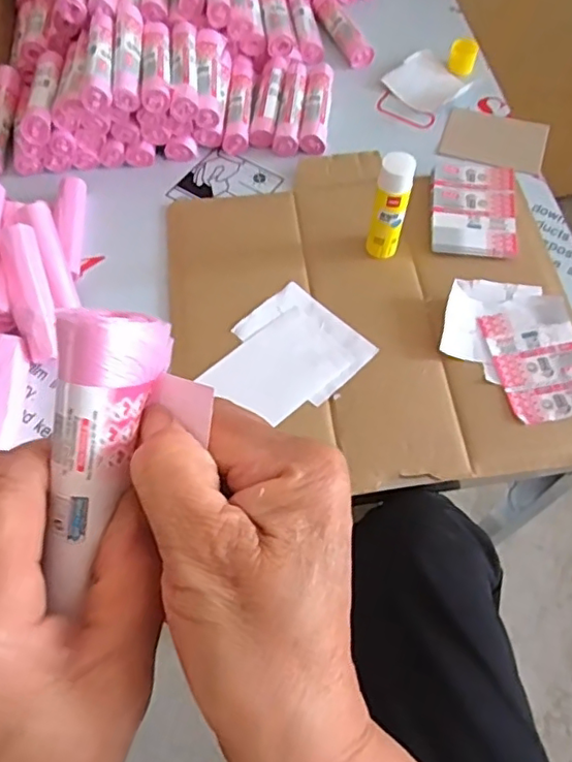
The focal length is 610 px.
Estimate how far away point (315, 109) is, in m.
0.664
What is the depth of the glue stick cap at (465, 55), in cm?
71.1
